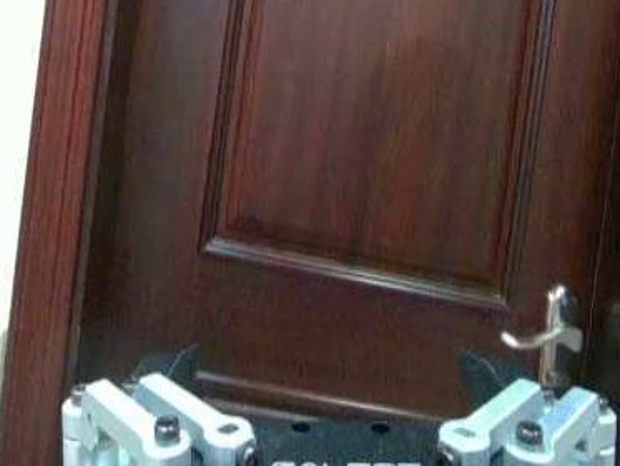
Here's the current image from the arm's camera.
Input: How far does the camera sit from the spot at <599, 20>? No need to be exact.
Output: 30 inches.
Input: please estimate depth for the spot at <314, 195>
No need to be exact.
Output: 29 inches.
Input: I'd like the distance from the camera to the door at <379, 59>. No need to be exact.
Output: 29 inches.
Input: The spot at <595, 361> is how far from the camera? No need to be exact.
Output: 30 inches.
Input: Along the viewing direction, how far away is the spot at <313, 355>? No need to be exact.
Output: 30 inches.
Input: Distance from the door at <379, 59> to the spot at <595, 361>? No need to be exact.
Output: 17 inches.
